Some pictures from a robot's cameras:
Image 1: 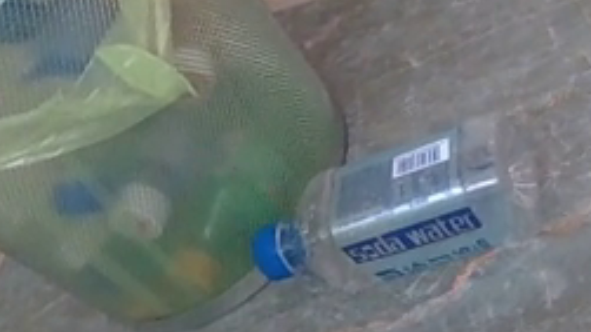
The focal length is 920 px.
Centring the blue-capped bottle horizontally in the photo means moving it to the left.
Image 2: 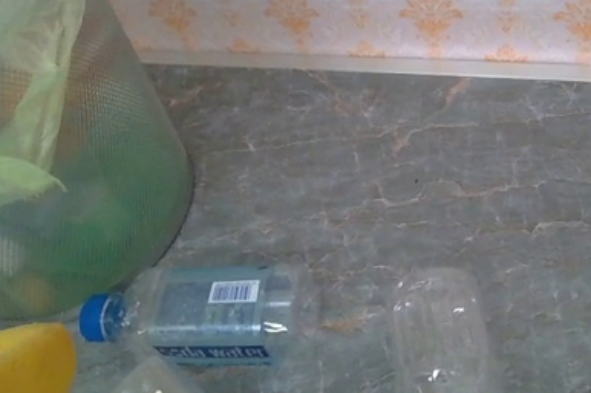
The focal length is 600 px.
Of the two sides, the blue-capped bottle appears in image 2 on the left.
